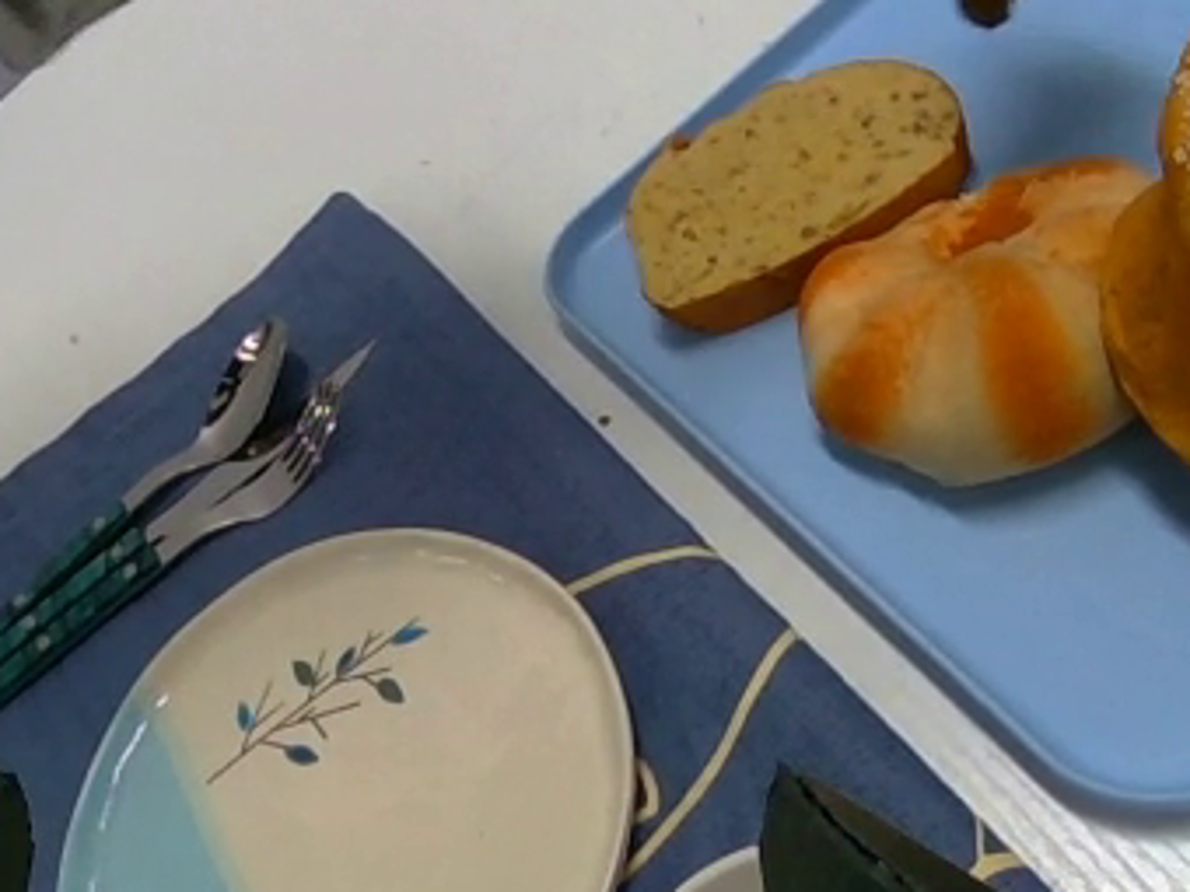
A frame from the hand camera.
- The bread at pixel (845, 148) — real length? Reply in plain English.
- close to 110 millimeters
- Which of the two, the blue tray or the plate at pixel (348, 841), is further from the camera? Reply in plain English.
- The plate, it's more distant.
